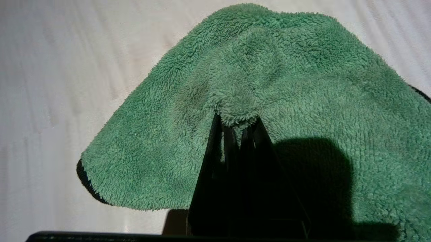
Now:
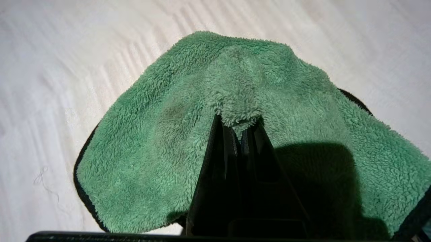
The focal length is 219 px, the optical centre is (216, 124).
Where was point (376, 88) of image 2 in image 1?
out of view
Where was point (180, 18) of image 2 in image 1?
out of view
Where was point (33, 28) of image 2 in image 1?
out of view
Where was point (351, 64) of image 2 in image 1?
out of view
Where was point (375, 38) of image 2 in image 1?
out of view
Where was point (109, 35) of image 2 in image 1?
out of view
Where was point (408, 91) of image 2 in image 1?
out of view
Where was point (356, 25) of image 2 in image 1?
out of view
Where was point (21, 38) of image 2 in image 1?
out of view
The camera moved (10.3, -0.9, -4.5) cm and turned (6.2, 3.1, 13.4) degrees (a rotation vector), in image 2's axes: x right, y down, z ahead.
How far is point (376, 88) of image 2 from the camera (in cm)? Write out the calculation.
Match in image 1: out of view, so can't triangulate
Estimated depth ≈ 14.3 cm
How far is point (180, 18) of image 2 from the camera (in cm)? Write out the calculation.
Match in image 1: out of view, so can't triangulate
Estimated depth ≈ 18.1 cm
